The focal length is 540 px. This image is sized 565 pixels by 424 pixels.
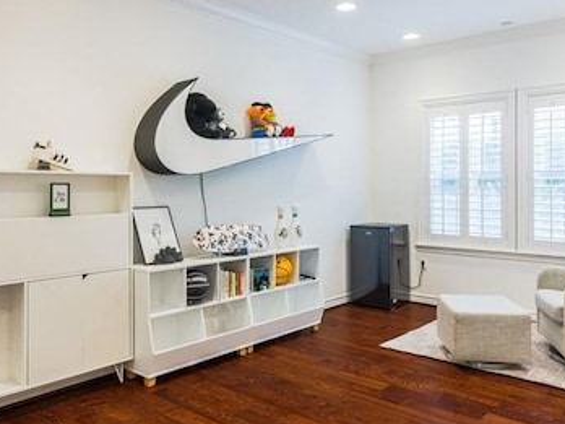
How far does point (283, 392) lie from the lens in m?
3.48

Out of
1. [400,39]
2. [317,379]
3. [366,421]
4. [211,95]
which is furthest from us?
[400,39]

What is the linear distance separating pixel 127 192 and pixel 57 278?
2.35ft

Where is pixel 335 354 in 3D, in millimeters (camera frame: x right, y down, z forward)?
(401, 1086, 4237)

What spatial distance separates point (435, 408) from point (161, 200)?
2.32 metres

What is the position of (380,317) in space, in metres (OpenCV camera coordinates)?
(0.96, 1.02, 5.40)

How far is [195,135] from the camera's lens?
4.02 metres

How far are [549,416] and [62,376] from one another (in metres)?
2.81

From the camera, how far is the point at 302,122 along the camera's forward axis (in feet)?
17.6

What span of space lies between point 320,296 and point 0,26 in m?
3.30

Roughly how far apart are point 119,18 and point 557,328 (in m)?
3.81

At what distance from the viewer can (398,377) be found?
3.74 metres

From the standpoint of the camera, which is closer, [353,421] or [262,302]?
[353,421]

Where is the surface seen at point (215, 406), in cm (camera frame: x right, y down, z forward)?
(-40, 114, 325)

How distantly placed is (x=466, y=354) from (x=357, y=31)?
10.1ft

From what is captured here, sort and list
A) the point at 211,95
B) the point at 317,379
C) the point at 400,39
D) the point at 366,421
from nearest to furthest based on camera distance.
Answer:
the point at 366,421, the point at 317,379, the point at 211,95, the point at 400,39

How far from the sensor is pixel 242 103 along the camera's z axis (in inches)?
186

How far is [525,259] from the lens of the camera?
5.30 m

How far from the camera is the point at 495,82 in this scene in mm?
5356

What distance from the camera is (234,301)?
166 inches

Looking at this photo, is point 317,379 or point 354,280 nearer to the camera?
point 317,379

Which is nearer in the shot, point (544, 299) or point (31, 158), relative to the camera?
point (31, 158)

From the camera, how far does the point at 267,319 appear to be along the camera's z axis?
178 inches
